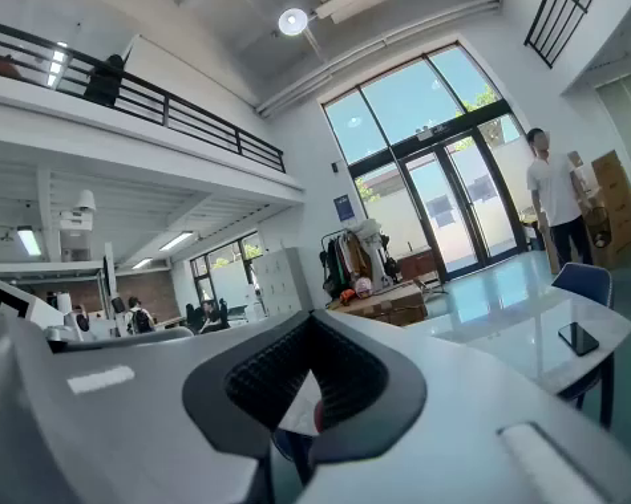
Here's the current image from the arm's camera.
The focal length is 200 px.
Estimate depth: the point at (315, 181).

3.79 meters

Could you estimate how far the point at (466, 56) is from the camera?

2.27 meters

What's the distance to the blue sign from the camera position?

3.60 meters

